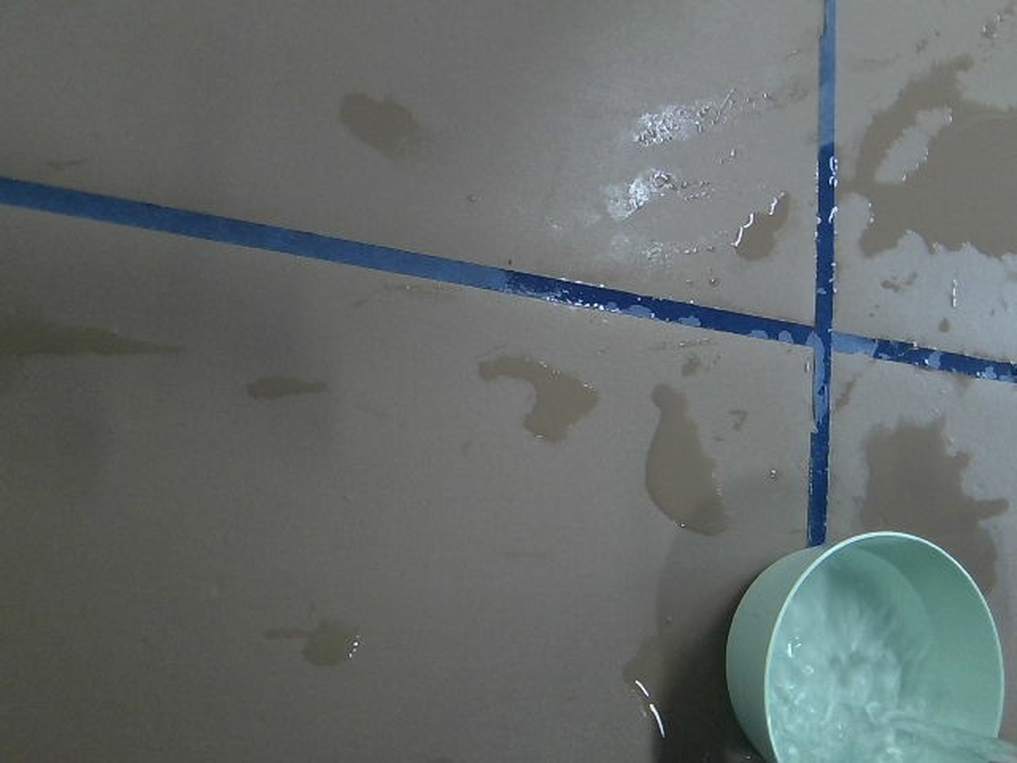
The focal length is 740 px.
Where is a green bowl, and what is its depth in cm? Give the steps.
Location: (930, 611)
Endpoints: (726, 660), (993, 627)
Span in pixels = √((993 − 726)² + (660 − 627)²) = 269 px
Physical span ≈ 11.7 cm
Depth = focal length × physical span / span in pixels = 740 × 11.7 / 269 = 32.2 cm
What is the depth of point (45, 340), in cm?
25.7
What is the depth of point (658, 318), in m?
0.33
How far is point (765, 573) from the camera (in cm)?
32.3
